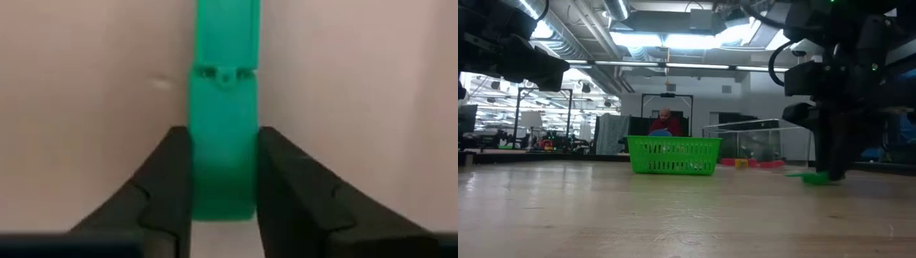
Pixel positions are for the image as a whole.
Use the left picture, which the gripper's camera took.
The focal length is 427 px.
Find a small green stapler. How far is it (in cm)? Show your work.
Pixel: (224, 11)
Opposite edges: (189, 75), (256, 77)
Size in pixels = sqrt((256 - 189)^2 + (77 - 75)^2) = 67 px
True size ≈ 1.6 cm
Distance = focal length * true size / size in pixels = 427 * 1.6 / 67 = 10.2 cm
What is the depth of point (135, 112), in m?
0.118
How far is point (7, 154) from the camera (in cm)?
11.7
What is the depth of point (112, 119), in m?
0.118
